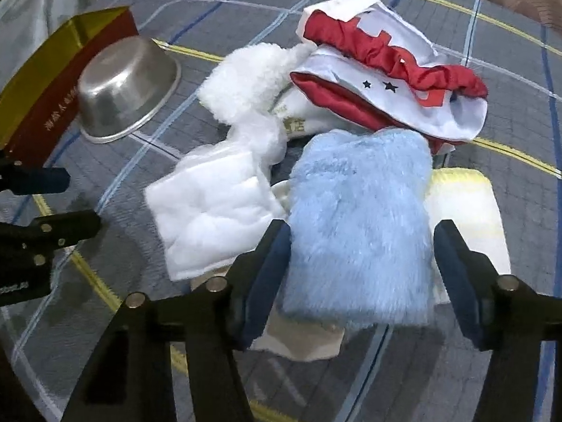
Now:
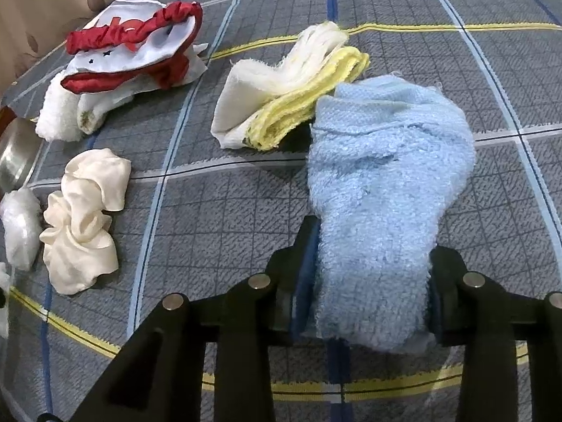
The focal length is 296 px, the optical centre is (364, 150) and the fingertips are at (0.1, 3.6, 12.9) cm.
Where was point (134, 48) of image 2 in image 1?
[420, 100]
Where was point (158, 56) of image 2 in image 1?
[458, 135]
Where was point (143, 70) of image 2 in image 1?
[430, 137]
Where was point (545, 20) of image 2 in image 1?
out of view
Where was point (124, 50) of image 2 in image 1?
[411, 96]
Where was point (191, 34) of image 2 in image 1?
[484, 123]
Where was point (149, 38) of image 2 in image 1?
[444, 100]
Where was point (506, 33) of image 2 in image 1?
out of view
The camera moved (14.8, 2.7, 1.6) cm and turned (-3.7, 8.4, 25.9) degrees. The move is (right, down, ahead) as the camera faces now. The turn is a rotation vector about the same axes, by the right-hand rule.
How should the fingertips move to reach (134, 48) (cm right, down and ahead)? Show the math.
Same point in image 1: (420, 100)
Lens distortion: too large to triangulate
Depth by eye ~ 14.7 cm
Right of the camera ~ -15.6 cm
Down from the camera ~ -6.9 cm
Offset = (right, down, depth) - fingertips = (-15.6, -6.9, 14.7) - (0.1, 3.6, 12.9) = (-15.7, -10.5, 1.8) cm
Between the fingers? no
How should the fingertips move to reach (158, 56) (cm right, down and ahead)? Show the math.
Same point in image 1: (458, 135)
Lens distortion: too large to triangulate
Depth by eye ~ 14.7 cm
Right of the camera ~ -13.0 cm
Down from the camera ~ -5.9 cm
Offset = (right, down, depth) - fingertips = (-13.0, -5.9, 14.7) - (0.1, 3.6, 12.9) = (-13.1, -9.5, 1.8) cm
Between the fingers? no
